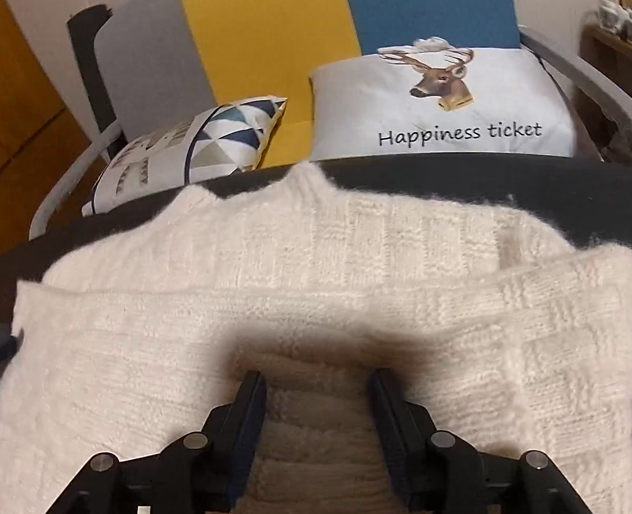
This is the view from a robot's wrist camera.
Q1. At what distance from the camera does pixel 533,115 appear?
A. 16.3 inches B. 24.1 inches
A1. A

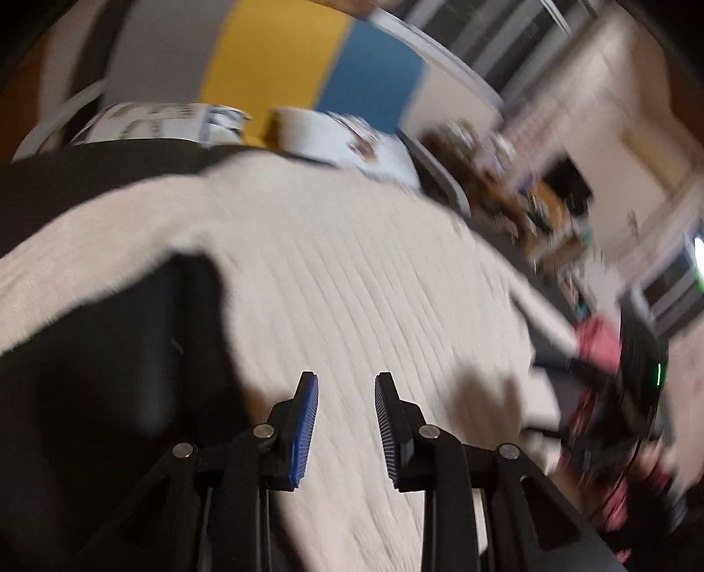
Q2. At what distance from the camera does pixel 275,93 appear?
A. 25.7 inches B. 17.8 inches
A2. A

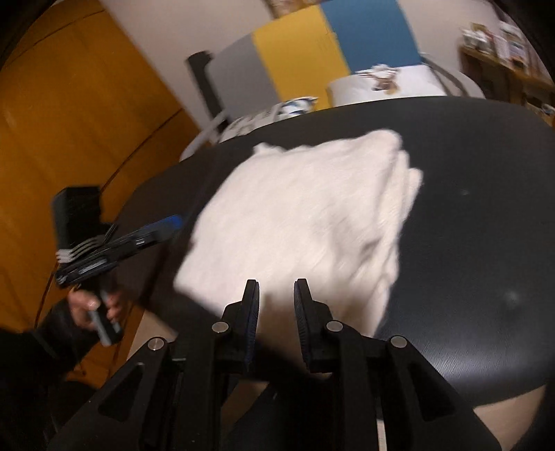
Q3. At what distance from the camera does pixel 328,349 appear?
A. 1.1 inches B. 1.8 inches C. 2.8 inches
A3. C

